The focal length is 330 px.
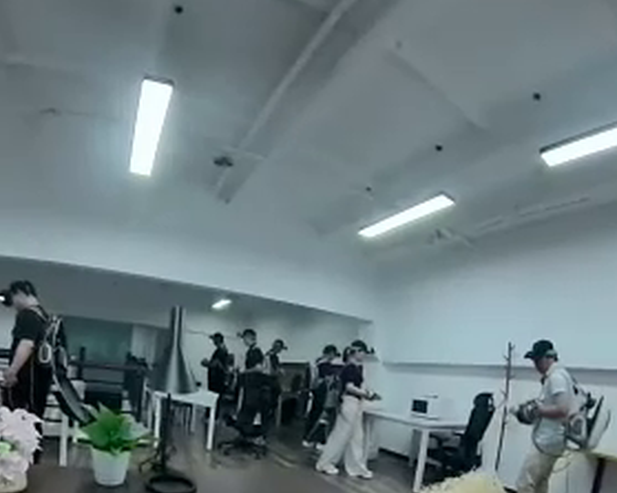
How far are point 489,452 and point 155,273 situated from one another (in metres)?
4.331

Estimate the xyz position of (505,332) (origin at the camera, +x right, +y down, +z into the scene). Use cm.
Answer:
(223.3, 81.6, 358.2)

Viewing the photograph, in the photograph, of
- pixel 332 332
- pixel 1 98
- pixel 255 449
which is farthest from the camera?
pixel 332 332

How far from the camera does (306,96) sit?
299.4 cm

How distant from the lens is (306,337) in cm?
543.9

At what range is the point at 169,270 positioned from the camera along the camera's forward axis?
3806 mm

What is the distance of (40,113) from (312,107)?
2628 millimetres

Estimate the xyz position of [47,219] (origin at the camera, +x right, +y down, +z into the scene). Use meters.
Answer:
(-2.848, -0.507, 3.188)

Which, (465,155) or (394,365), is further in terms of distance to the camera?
(394,365)

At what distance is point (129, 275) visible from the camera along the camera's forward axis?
3594 millimetres

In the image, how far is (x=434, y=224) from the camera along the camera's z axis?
14.366ft

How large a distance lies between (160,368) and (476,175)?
11.923 ft

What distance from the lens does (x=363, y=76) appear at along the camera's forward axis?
2835mm

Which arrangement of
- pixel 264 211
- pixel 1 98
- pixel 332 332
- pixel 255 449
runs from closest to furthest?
pixel 1 98 → pixel 255 449 → pixel 264 211 → pixel 332 332

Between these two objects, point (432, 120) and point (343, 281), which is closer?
point (432, 120)

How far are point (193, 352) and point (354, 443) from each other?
2.810 m

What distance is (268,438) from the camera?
4.151 metres

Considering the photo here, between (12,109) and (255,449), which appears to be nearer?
(12,109)

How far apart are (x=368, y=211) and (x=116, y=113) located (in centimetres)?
309.5

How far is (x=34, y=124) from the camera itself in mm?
2933

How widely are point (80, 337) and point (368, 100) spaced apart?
4556 mm

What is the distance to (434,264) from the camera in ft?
15.483

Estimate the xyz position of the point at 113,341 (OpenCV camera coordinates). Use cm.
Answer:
(-283.5, 125.7, 422.3)
